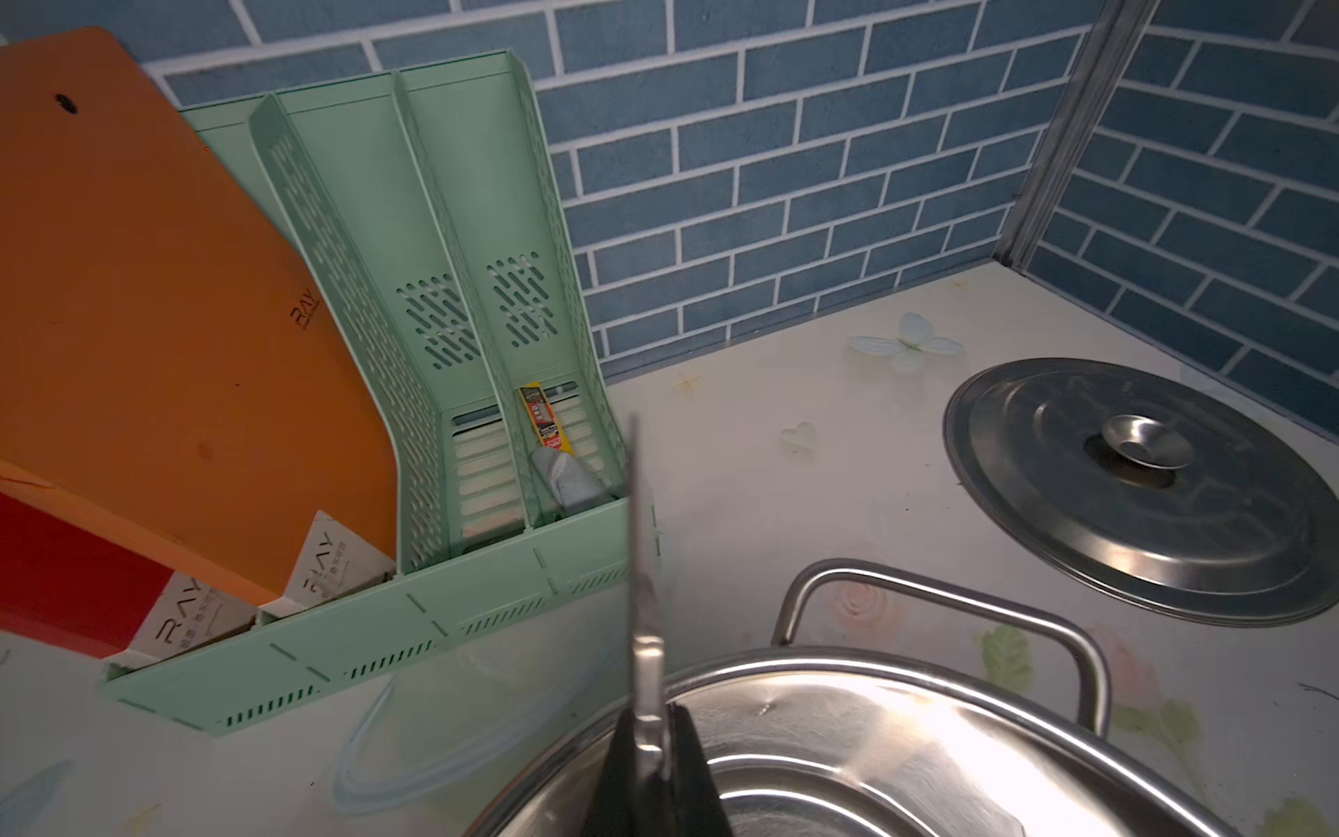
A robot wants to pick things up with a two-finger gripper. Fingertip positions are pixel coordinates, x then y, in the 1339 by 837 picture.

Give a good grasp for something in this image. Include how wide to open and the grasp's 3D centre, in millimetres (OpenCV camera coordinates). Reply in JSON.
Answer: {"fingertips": [[913, 567], [937, 693]], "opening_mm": 46, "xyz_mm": [103, 63, 179]}

